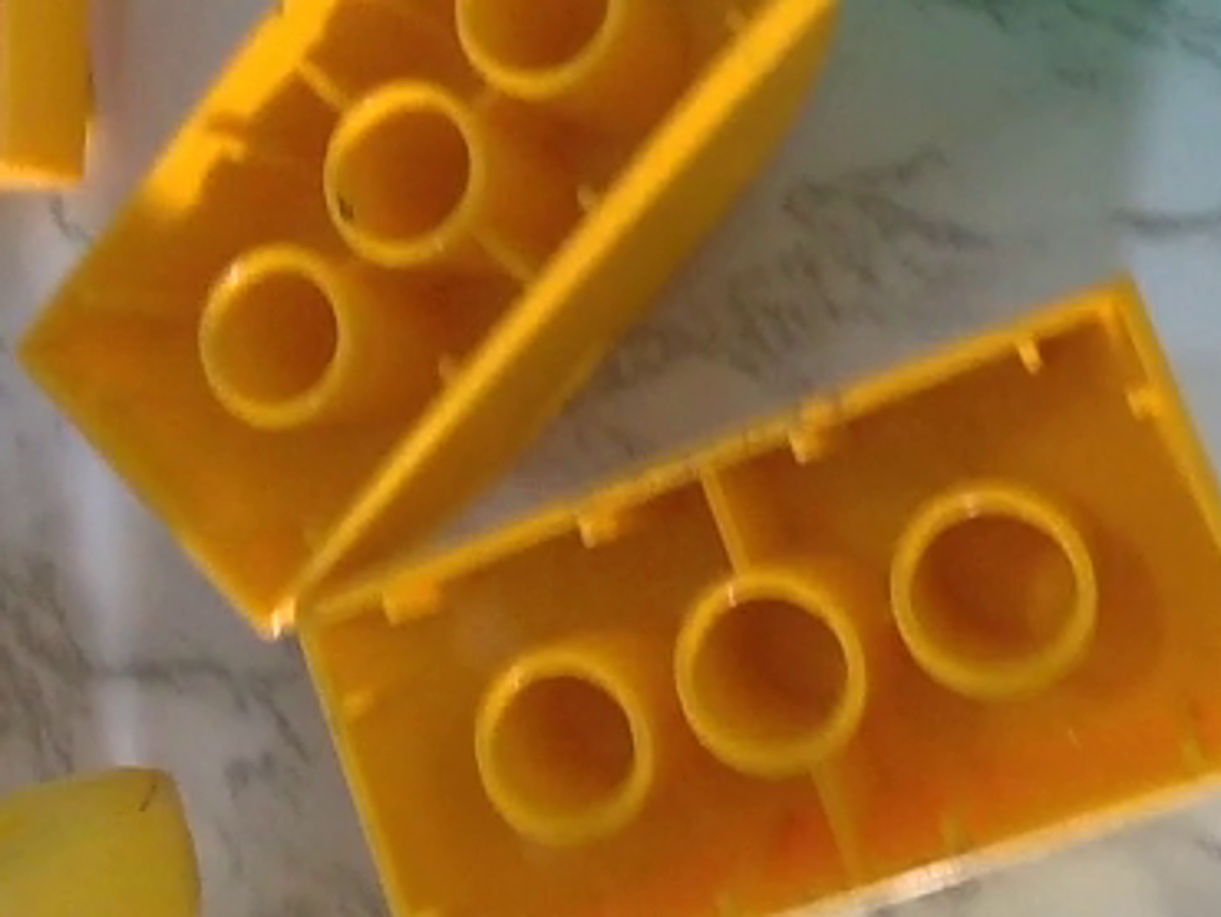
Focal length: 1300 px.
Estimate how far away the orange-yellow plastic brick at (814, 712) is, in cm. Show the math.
Actual size ≈ 3.1 cm
Edge pixels: (720, 447), (880, 894)
Size in the image = √((880 - 720)² + (894 - 447)²) = 475 px
Depth = focal length × actual size / size in the image = 1300 × 3.1 / 475 = 8.5 cm
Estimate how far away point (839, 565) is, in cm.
9.1
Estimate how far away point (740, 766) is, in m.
0.086
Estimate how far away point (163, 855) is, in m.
0.091
